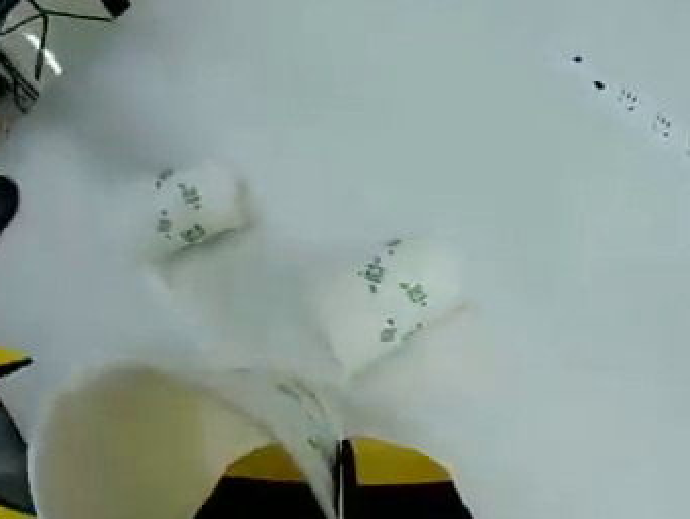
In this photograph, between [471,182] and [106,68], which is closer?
[471,182]

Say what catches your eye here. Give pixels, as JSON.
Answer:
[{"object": "paper cup", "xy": [161, 471]}]

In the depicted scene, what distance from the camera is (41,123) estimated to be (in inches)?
15.05

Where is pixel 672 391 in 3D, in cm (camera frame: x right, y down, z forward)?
(25.8, 11.0, 25.4)

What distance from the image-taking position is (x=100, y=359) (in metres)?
0.302

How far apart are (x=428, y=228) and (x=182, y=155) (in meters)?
0.216

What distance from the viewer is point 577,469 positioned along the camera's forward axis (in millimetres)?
250

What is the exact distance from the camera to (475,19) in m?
0.361

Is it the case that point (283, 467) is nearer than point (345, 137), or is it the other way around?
point (283, 467)

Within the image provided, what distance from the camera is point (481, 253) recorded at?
11.80 inches

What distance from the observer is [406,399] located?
27.7cm

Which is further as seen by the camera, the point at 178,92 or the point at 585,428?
the point at 178,92

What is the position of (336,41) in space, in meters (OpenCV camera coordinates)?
(-0.007, -0.204, 0.366)

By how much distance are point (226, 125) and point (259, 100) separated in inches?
1.43

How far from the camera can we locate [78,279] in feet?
1.059

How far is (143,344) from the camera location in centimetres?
30.2

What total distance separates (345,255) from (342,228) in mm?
20

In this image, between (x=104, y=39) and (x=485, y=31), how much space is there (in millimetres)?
436
